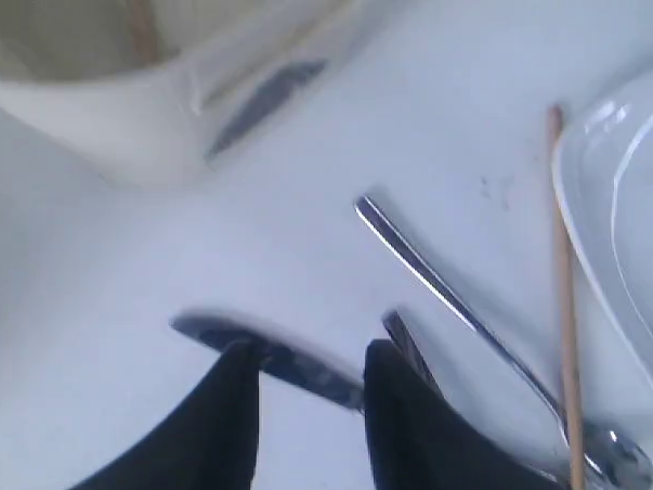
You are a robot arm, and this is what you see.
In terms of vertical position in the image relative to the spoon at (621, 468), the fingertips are further up.
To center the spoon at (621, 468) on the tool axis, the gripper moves 0.14 metres to the right and 0.11 metres down.
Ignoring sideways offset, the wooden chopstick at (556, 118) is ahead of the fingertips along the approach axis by 0.20 metres.
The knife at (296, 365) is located 0.14 metres from the end effector's fingertips.
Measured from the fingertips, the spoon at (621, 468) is 0.20 metres away.
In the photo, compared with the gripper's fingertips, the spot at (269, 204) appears higher.
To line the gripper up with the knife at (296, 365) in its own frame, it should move 0.01 metres to the left and 0.08 metres down.
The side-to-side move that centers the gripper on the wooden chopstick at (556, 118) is 0.14 metres to the right.
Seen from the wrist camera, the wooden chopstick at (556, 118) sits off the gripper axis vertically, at 0.03 metres up.
